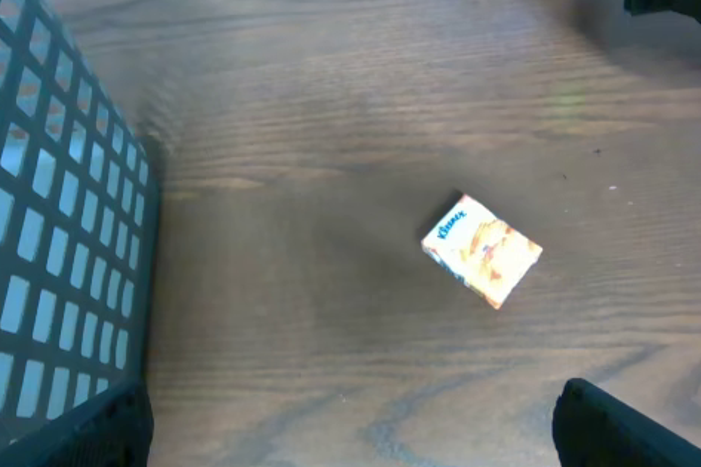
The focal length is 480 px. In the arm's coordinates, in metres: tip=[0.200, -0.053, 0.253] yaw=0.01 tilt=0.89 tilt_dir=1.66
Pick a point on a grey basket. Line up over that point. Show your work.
Grey basket: pixel (17, 199)
Spot straight below the gripper: (388, 440)
Gap right in the image ~ -0.176 m
Gap up in the image ~ 0.104 m
Image right, in the arm's axes = (cos(yaw), sin(yaw)) = (cos(0.01), sin(0.01)) = (1.000, 0.010)
Image up, in the arm's axes = (-sin(yaw), cos(yaw)) = (-0.010, 1.000)
Move = gap right * image right + gap up * image up = -0.176 * (1.000, 0.010) + 0.104 * (-0.010, 1.000) = (-0.177, 0.102) m
New position = tip + move = (0.200, -0.053) + (-0.177, 0.102) = (0.023, 0.049) m
Distance to move = sqrt((-0.177)**2 + 0.102**2) = 0.204 m
Lined up before the move (within 0.02 m)? 0.204 >= 0.02, so no
